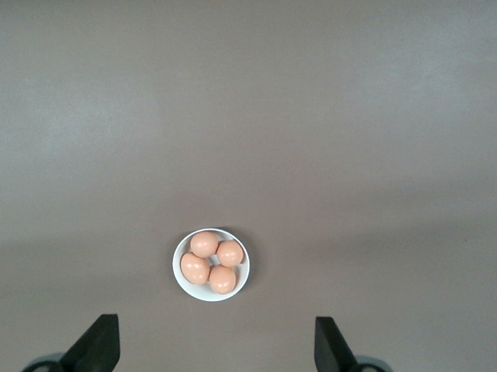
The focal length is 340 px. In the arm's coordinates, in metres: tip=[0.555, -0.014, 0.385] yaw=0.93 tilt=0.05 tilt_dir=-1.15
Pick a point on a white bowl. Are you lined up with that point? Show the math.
White bowl: at (202, 291)
Where the gripper would land: (238, 201)
Gap right in the image ≈ -0.058 m
Gap up in the image ≈ -0.139 m
Image right, in the arm's axes = (cos(yaw), sin(yaw)) = (cos(0.93), sin(0.93)) = (0.598, 0.802)
Image up, in the arm's axes = (-sin(yaw), cos(yaw)) = (-0.802, 0.598)
Move = gap right × image right + gap up × image up = -0.058 × (0.598, 0.802) + (-0.139) × (-0.802, 0.598) = (0.077, -0.130) m
New position = tip + move = (0.555, -0.014) + (0.077, -0.130) = (0.632, -0.144) m
Length of the move = √(0.077² + (-0.130)²) = 0.151 m
Lined up (within 0.02 m)? 0.151 ≥ 0.02, so no
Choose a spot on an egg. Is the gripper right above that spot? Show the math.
Egg: at (223, 276)
Where the gripper would land: (238, 201)
Gap right in the image ≈ -0.022 m
Gap up in the image ≈ -0.109 m
Image right, in the arm's axes = (cos(yaw), sin(yaw)) = (cos(0.93), sin(0.93)) = (0.598, 0.802)
Image up, in the arm's axes = (-sin(yaw), cos(yaw)) = (-0.802, 0.598)
Move = gap right × image right + gap up × image up = -0.022 × (0.598, 0.802) + (-0.109) × (-0.802, 0.598) = (0.074, -0.083) m
New position = tip + move = (0.555, -0.014) + (0.074, -0.083) = (0.629, -0.097) m
Length of the move = √(0.074² + (-0.083)²) = 0.111 m
Lined up (within 0.02 m)? 0.111 ≥ 0.02, so no
